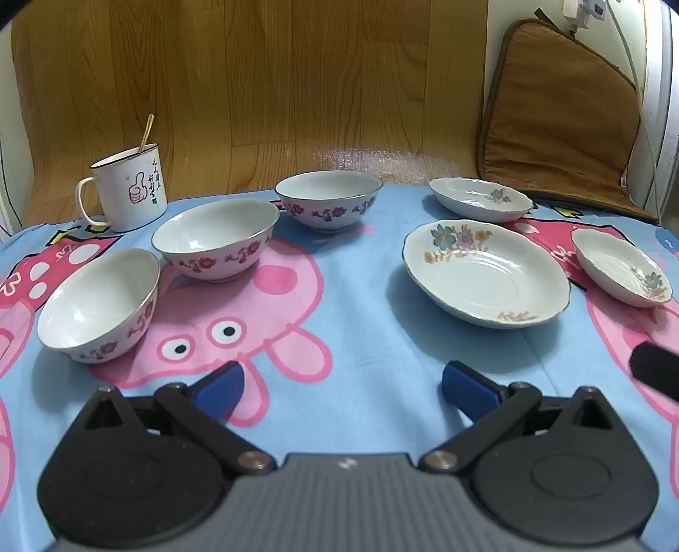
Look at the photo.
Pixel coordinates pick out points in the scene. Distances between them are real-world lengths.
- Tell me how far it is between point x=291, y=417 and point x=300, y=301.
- 80 millimetres.
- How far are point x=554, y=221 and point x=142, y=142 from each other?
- 518 millimetres.
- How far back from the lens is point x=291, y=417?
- 133 millimetres.
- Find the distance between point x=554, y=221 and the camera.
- 309 millimetres.
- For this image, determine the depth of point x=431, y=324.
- 178 millimetres.
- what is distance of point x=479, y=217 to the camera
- 280 millimetres.
